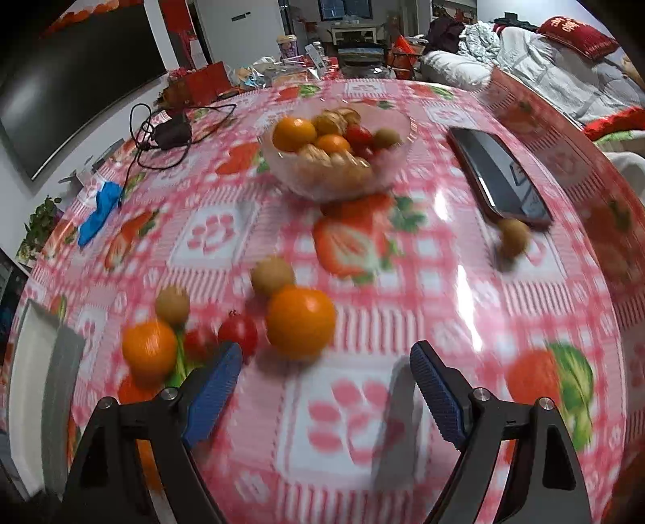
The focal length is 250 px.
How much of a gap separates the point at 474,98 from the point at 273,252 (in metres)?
0.48

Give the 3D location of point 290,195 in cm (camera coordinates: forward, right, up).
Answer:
(20.2, -3.0, 6.8)

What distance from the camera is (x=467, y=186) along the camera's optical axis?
0.18m

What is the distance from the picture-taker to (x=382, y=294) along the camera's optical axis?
142 millimetres

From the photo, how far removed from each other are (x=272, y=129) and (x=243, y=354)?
0.18 m

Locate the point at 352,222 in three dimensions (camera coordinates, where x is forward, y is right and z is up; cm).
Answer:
(17.5, 2.0, 3.8)

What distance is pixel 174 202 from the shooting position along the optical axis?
0.23 metres

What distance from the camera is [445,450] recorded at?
0.09m

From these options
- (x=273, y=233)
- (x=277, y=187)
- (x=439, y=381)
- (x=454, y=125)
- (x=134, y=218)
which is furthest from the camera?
(x=454, y=125)

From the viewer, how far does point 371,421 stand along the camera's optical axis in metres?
0.10

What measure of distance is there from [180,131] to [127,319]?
13.61 inches

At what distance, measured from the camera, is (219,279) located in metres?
0.16

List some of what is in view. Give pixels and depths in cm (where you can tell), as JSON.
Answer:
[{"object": "red tomato", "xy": [238, 332], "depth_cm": 12.2}, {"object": "glass bowl", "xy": [334, 186]}, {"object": "black phone", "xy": [500, 177], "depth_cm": 17.6}, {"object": "small brown fruit", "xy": [512, 239], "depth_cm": 13.1}]

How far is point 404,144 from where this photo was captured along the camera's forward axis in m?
0.15

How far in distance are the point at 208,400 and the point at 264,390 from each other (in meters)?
0.05

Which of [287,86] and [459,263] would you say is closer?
[459,263]

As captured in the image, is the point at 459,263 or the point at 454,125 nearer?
the point at 459,263

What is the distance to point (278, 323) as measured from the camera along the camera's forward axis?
10.8 centimetres
